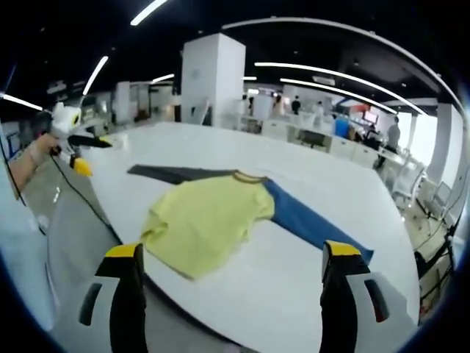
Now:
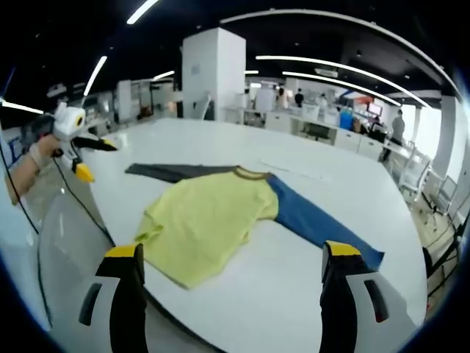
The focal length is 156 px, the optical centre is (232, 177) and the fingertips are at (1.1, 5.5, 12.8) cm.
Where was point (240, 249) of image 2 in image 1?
[241, 246]
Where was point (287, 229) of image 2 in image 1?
[283, 228]
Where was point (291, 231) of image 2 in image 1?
[287, 230]
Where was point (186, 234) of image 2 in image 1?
[190, 231]
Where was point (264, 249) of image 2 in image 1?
[262, 246]
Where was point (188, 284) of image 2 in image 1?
[193, 276]
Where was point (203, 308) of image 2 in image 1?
[207, 298]
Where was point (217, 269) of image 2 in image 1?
[220, 264]
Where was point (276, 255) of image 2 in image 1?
[274, 251]
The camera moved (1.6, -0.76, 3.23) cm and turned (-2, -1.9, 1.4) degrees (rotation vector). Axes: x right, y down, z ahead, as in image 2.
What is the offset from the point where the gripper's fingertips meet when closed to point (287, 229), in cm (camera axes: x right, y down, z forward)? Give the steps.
In image 1: (283, 228)
Lens distortion: small
With the camera's turn undone = (283, 228) rotated by (2, 1.9, -1.4) degrees = (289, 221)
Shift in y = 221 - 229 = -8 px, too small to triangulate
Depth by eye ~ 33.1 cm
Right of the camera ~ 12.8 cm
Down from the camera ~ 12.0 cm
Offset = (right, down, depth) - fingertips = (12.8, 12.0, 33.1) - (1.1, 5.5, 12.8) = (11.7, 6.5, 20.3) cm
Between the fingers? no
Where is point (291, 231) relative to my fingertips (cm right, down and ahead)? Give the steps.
In image 1: (287, 230)
Lens distortion: small
With the camera's turn undone = (287, 230) rotated by (2, 1.9, -1.4) degrees = (293, 223)
Shift in y = 223 - 231 = -8 px, too small to triangulate
Depth by eye ~ 32.5 cm
Right of the camera ~ 13.7 cm
Down from the camera ~ 12.5 cm
Offset = (right, down, depth) - fingertips = (13.7, 12.5, 32.5) - (1.1, 5.5, 12.8) = (12.6, 7.0, 19.7) cm
Between the fingers? no
